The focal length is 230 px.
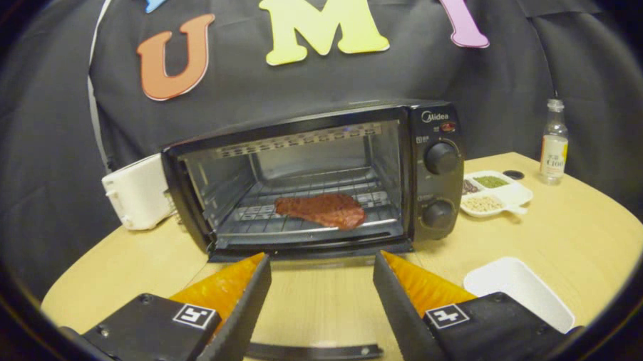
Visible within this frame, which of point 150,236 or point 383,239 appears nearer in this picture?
point 383,239

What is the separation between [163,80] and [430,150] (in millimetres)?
773

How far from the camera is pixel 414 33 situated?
496mm

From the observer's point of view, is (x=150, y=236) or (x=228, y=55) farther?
(x=228, y=55)

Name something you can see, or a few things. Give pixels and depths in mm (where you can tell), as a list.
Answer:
- white appliance [137,192]: 385 mm
- wooden table [582,242]
- black toaster oven [432,142]: 196 mm
- glass door [319,306]
- small bottle [554,146]
- divided white dish [497,192]: 314 mm

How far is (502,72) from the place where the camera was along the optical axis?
50.2 cm

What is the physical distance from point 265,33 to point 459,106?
2.066 ft

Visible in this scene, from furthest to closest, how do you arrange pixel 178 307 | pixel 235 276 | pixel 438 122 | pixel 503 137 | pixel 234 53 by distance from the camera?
1. pixel 503 137
2. pixel 234 53
3. pixel 438 122
4. pixel 235 276
5. pixel 178 307

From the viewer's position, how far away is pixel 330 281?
0.243 metres

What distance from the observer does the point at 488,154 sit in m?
0.618

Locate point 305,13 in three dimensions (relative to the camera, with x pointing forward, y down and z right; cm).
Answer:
(49.5, -55.6, -5.0)

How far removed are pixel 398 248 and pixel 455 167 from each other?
12.1 cm

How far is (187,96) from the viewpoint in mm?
561

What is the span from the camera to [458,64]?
51.6cm

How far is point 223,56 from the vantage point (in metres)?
0.530

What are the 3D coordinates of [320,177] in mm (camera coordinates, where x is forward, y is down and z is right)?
(440, -6, -2)

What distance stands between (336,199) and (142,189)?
0.436m

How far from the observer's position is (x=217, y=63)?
0.536m
